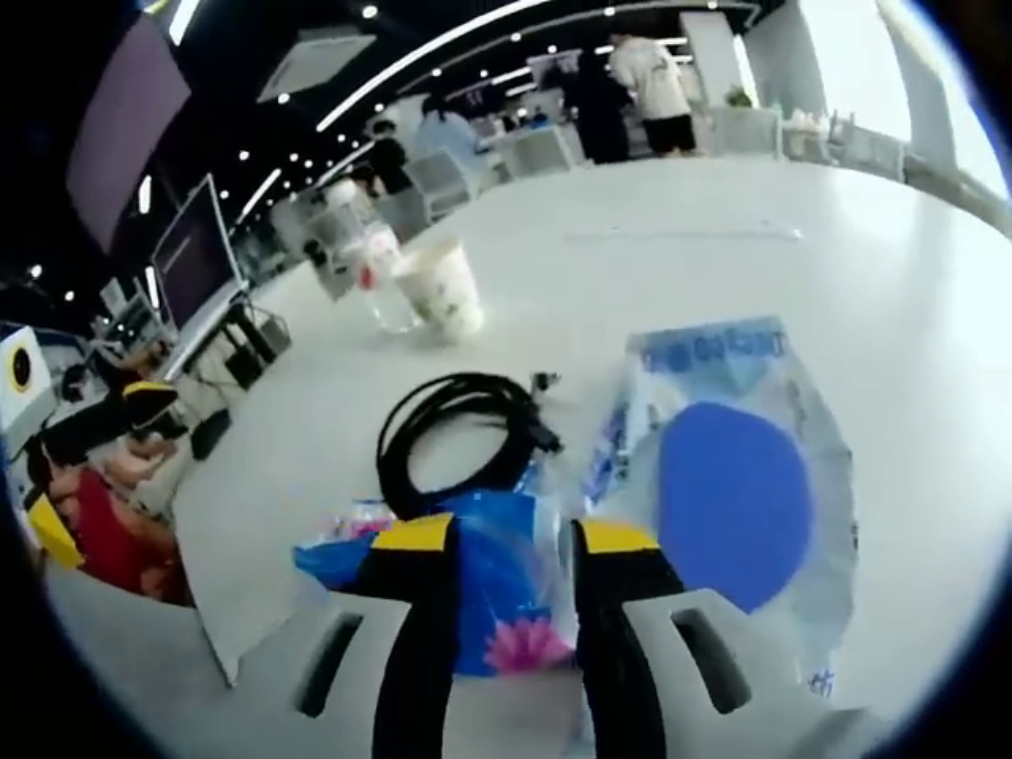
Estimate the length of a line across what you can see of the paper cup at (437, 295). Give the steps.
Actual size ≈ 5.5 cm
Endpoints: (413, 305), (474, 281)
Apparent size = √((474 - 413)² + (305 - 281)²) = 66 px
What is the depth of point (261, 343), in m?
0.636
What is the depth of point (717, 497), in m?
0.114
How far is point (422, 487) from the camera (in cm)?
18.7
